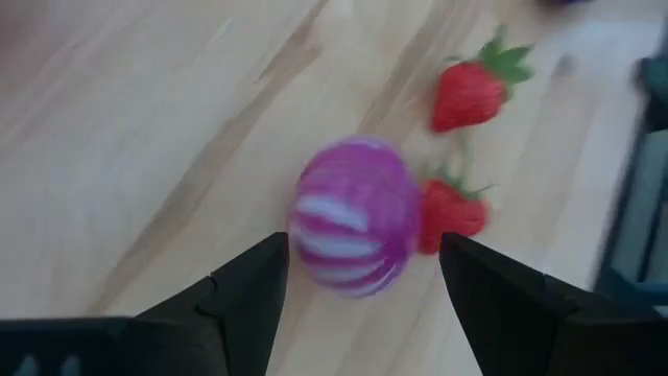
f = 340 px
<question>Give the straight-line distance between the purple white-striped ball seen at (355, 230) and the tool tip. Report lengths in millimetres. No need to be exact.</question>
<answer>~12 mm.</answer>
<question>Could you estimate how far the strawberry seen at (450, 209) is from the camera? Report lengths in millimetres. No need to be exact.</question>
<answer>~138 mm.</answer>
<question>Determine the lateral and vertical displacement of the end effector required to align it with the strawberry seen at (450, 209) in the gripper frame. Report lengths in millimetres. No need to be exact.</question>
<answer>36 mm to the right / 1 mm up.</answer>
